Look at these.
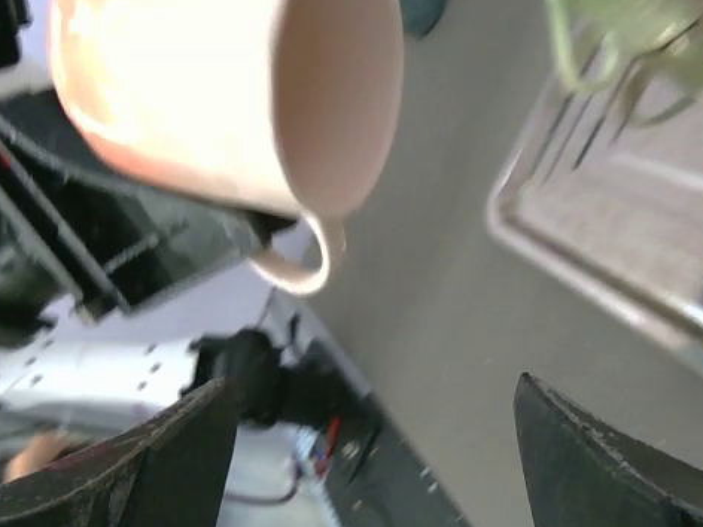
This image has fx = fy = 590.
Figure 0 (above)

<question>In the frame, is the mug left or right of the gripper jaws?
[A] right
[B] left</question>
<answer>B</answer>
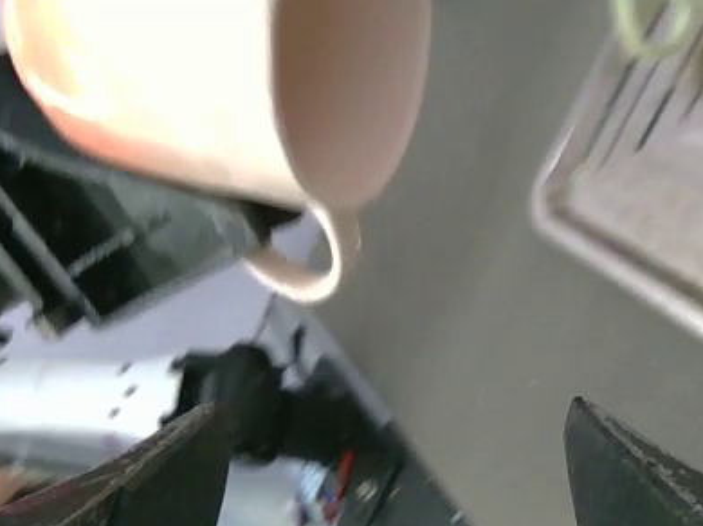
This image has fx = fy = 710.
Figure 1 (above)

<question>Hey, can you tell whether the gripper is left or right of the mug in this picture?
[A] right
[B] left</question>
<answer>A</answer>
